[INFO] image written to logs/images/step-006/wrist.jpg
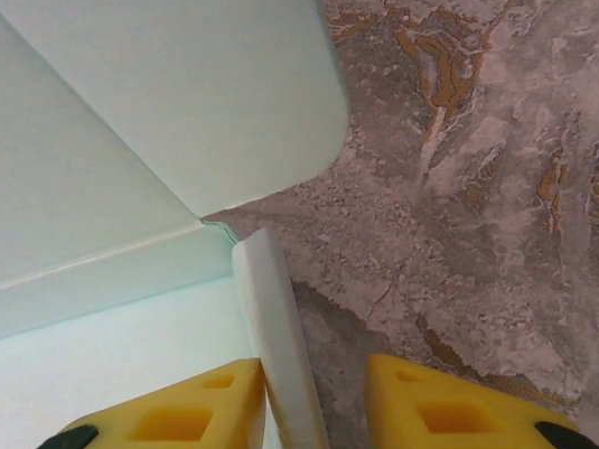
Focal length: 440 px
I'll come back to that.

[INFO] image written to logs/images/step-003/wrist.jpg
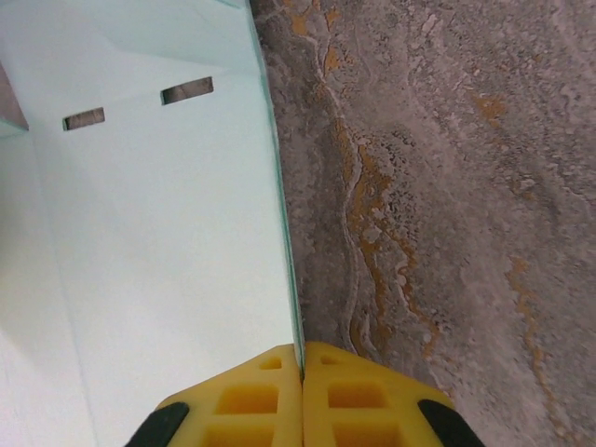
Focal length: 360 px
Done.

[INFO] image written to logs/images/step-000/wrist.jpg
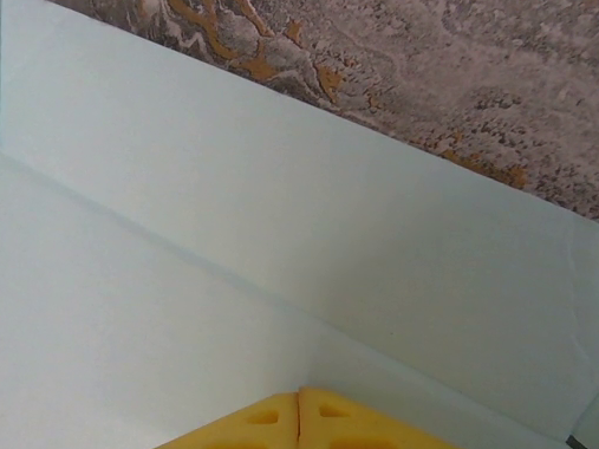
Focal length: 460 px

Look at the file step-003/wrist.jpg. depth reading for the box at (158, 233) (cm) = 13.4
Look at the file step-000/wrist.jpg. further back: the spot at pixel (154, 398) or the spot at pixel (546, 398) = spot at pixel (154, 398)
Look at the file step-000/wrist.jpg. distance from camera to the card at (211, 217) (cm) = 10.2
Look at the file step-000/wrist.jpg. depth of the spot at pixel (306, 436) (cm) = 7.1
